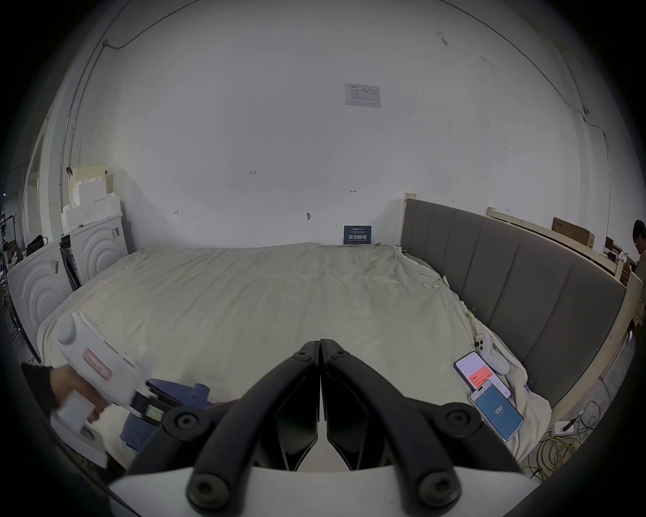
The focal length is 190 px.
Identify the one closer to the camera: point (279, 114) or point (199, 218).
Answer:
Point (279, 114) is nearer the lens.
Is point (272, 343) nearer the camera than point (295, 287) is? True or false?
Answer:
True
